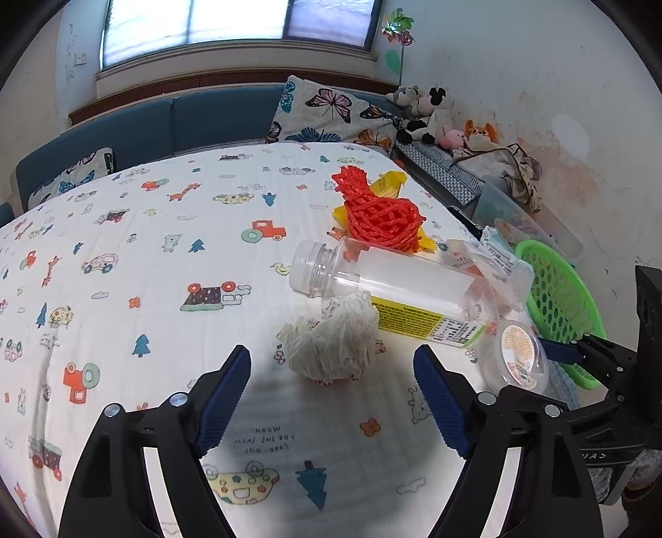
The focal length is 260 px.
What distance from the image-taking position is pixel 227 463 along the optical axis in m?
0.112

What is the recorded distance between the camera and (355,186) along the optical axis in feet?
0.615

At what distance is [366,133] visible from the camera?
1.012 meters

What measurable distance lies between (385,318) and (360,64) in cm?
206.9

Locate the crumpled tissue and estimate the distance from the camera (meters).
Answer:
(331, 342), 0.129 meters

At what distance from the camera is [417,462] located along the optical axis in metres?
0.128

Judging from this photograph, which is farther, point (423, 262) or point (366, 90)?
point (366, 90)

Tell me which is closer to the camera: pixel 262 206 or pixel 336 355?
pixel 336 355

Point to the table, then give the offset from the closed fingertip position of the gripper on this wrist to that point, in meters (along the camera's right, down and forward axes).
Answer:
(124,248), offset (-0.216, -0.070, 0.072)

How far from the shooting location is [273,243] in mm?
239

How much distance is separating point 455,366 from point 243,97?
1.185 m

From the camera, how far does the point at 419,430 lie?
0.470 ft

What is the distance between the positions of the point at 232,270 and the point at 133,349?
10.9cm

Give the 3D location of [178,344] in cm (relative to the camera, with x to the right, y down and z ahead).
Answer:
(-10.9, 4.5, 15.6)

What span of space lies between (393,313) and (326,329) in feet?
0.201

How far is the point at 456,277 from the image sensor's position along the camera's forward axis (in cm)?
19.6

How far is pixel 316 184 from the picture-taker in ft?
1.085

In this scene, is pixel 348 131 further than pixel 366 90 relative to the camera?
No

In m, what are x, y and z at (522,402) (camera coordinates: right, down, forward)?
(0.074, 0.046, 0.069)
